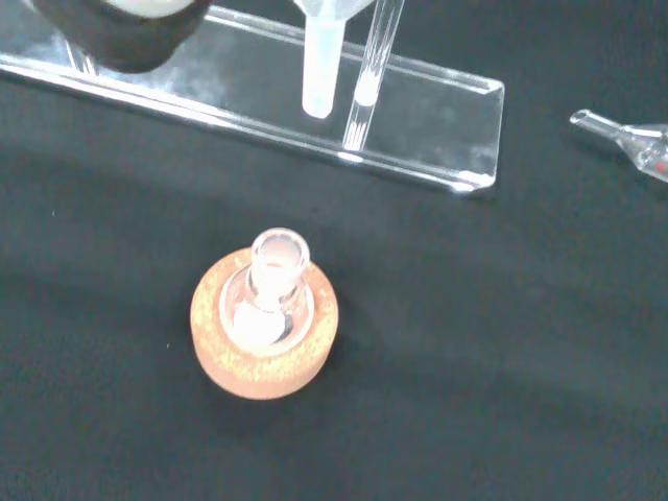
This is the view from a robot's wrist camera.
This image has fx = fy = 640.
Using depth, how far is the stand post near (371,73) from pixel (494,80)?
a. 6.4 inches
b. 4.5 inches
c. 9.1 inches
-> b. 4.5 inches
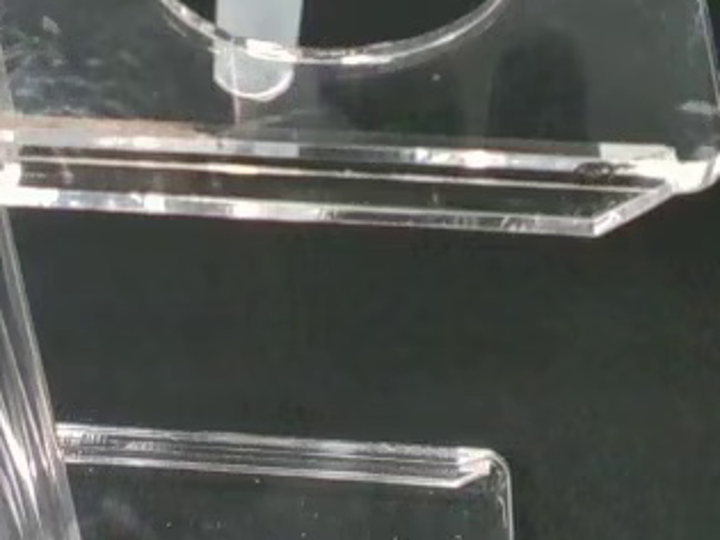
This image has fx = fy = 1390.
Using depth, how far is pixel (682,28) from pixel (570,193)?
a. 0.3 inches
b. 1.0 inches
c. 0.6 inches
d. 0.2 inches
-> b. 1.0 inches
